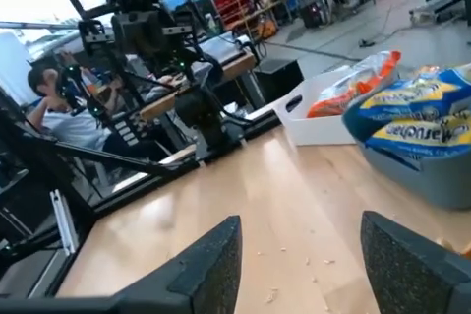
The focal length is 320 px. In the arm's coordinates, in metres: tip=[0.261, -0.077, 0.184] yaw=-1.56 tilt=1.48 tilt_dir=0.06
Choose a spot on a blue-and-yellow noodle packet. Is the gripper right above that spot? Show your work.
Blue-and-yellow noodle packet: pixel (449, 90)
Going straight down, the gripper lands: below the picture
Gap right in the picture ~ 0.151 m
Gap up in the picture ~ 0.229 m
Picture right, in the arm's axes = (cos(yaw), sin(yaw)) = (cos(-1.56), sin(-1.56)) = (0.011, -1.000)
Picture up, in the arm's axes = (-sin(yaw), cos(yaw)) = (1.000, 0.011)
Move = gap right * picture right + gap up * picture up = 0.151 * (0.011, -1.000) + 0.229 * (1.000, 0.011) = (0.231, -0.148) m
Goal = tip + move = (0.261, -0.077) + (0.231, -0.148) = (0.492, -0.225) m
Length of the move = sqrt(0.231**2 + (-0.148)**2) = 0.274 m
Lined up (within 0.02 m)? 0.274 >= 0.02, so no
